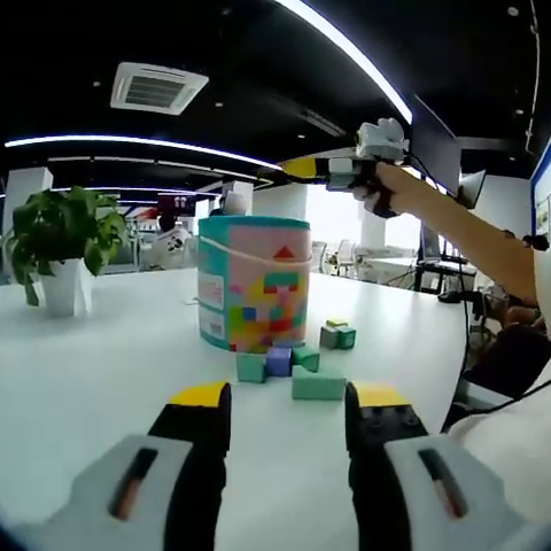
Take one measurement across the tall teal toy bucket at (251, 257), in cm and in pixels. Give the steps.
Real span ~ 17.0 cm
Edge pixels: (199, 284), (308, 284)
Apparent span = 308 - 199 = 109 px
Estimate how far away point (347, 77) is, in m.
2.073
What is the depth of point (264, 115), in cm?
314.3
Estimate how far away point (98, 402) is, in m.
0.182
